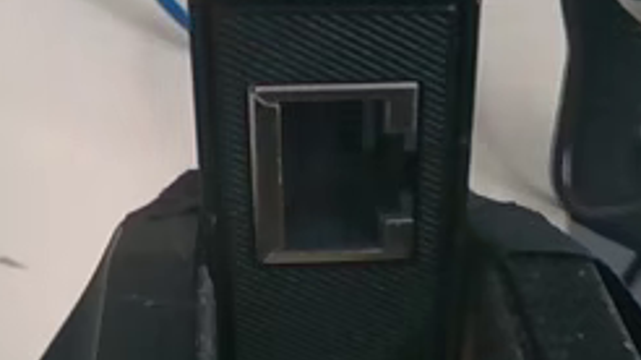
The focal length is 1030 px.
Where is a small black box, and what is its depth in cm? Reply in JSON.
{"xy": [334, 181], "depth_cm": 7.9}
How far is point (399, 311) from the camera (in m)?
0.08
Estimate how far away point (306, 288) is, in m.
0.08
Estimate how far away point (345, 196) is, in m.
0.08
